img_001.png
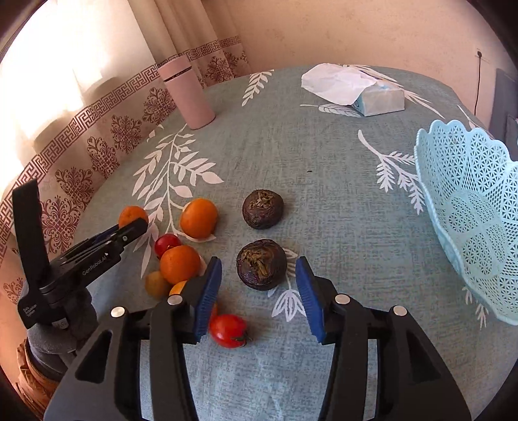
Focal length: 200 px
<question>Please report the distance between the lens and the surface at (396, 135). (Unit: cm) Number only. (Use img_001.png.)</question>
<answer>20.5</answer>
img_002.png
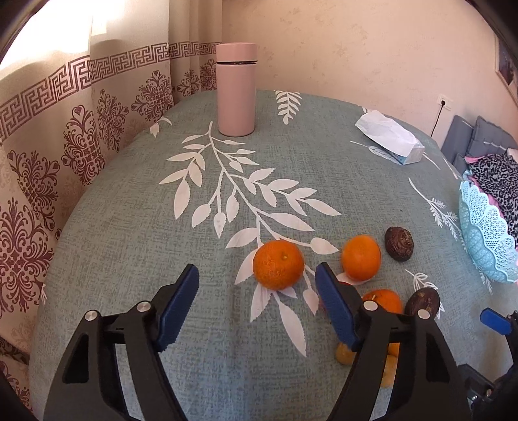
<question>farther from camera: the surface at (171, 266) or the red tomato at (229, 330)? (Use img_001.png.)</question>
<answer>surface at (171, 266)</answer>
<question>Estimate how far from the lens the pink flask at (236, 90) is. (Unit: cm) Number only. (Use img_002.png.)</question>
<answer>26.0</answer>
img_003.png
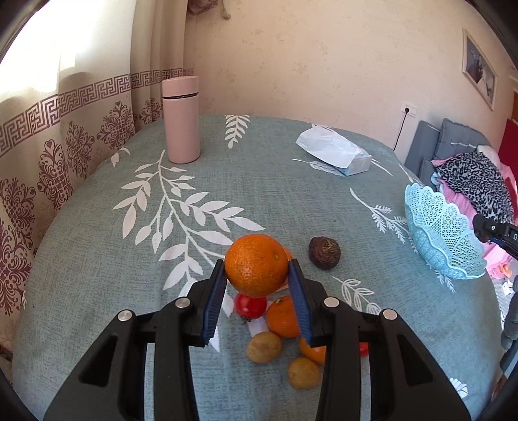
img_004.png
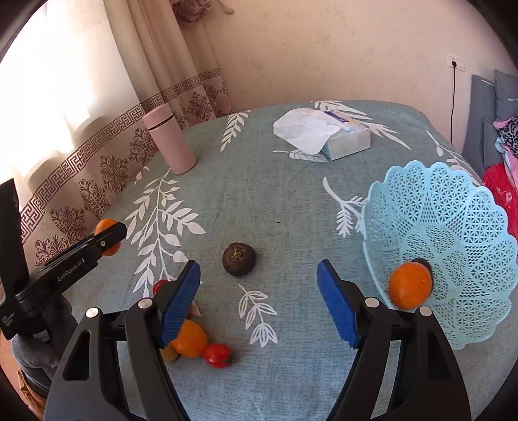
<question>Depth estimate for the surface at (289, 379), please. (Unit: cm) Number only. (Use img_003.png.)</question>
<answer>11.1</answer>
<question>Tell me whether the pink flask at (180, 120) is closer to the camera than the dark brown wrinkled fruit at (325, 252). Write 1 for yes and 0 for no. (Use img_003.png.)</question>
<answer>0</answer>
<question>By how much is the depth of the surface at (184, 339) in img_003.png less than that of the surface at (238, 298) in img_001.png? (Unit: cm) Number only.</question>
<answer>9.0</answer>
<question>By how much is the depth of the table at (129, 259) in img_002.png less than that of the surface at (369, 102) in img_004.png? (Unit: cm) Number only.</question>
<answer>24.1</answer>
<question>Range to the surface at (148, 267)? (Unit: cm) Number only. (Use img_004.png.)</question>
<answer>26.3</answer>
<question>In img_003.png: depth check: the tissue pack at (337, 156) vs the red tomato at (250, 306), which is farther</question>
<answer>tissue pack</answer>
